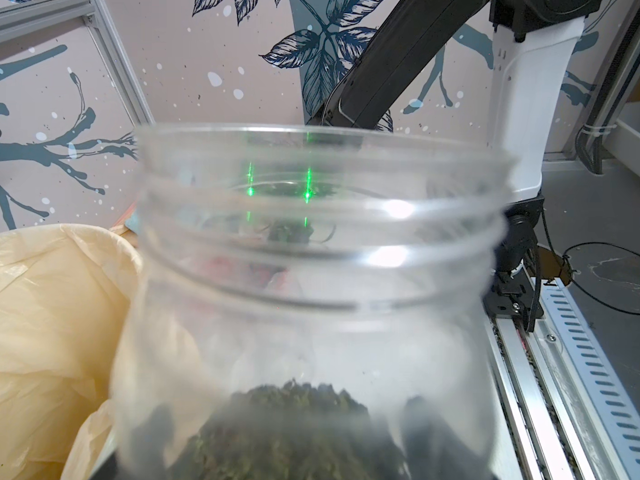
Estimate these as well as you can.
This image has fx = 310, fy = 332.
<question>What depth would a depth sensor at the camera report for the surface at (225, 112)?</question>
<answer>73.3 cm</answer>
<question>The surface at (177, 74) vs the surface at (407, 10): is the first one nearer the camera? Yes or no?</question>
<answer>No</answer>
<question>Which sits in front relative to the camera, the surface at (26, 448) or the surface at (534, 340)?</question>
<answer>The surface at (26, 448)</answer>
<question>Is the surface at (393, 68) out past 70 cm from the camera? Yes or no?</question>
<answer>No</answer>
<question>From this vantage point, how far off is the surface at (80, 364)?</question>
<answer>29.8 cm</answer>
